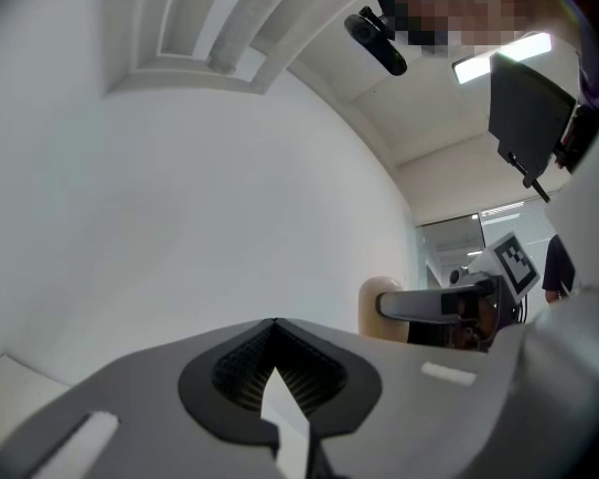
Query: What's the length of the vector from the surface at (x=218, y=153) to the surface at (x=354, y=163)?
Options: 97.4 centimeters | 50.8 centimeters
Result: 97.4 centimeters
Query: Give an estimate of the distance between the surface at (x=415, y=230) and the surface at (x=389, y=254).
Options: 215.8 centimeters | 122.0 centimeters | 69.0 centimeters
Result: 122.0 centimeters
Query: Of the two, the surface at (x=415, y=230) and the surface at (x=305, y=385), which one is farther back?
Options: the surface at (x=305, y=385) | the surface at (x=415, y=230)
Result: the surface at (x=415, y=230)
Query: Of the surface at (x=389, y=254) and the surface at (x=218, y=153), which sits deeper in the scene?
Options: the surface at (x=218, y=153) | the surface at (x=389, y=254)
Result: the surface at (x=389, y=254)
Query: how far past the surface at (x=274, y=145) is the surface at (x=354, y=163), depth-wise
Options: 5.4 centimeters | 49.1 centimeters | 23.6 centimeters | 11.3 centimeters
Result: 49.1 centimeters
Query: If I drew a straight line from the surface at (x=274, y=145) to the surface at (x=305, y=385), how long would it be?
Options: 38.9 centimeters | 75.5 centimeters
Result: 75.5 centimeters
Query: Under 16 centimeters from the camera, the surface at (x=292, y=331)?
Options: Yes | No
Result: Yes
